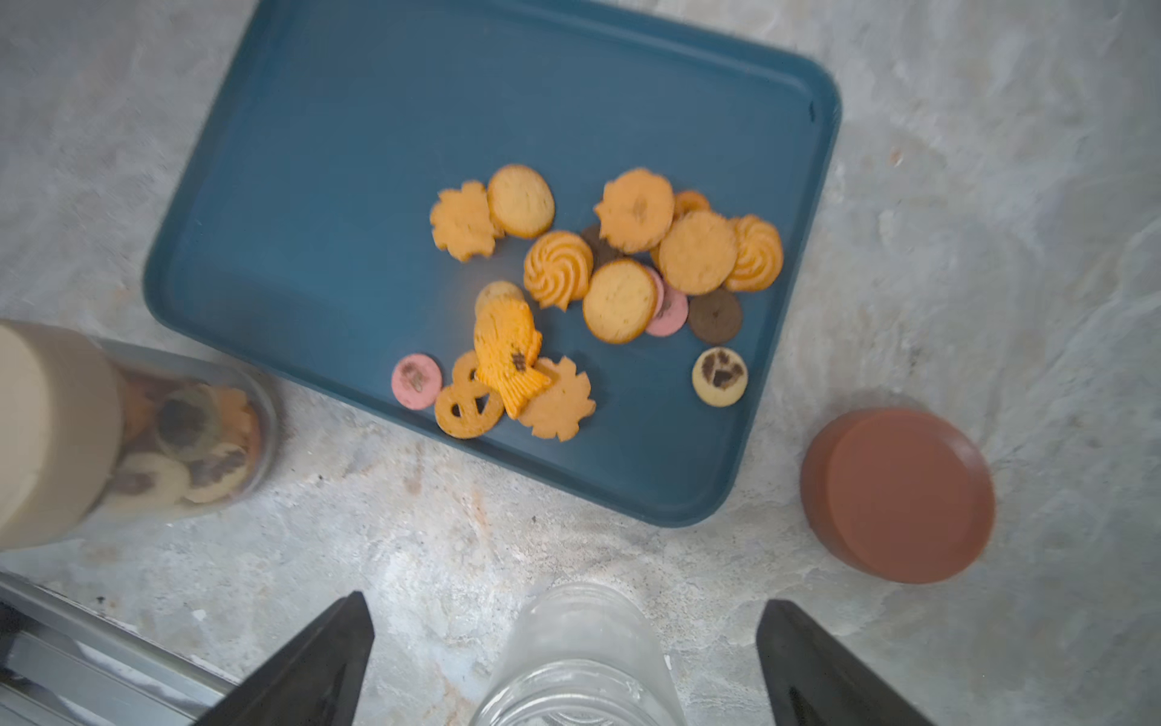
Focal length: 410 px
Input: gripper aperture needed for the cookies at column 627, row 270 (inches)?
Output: It's about 1.5 in across.
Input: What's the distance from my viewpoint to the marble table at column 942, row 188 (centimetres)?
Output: Looks like 23.6 cm.
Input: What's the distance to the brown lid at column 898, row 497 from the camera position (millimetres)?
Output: The camera is 203 mm from the brown lid at column 898, row 497.
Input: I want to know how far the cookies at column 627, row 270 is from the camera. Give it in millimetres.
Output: Around 219 mm.
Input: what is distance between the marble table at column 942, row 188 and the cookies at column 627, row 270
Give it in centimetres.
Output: I'd say 19.3 cm.
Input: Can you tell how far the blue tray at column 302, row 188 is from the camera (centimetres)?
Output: 26.7 cm from the camera.
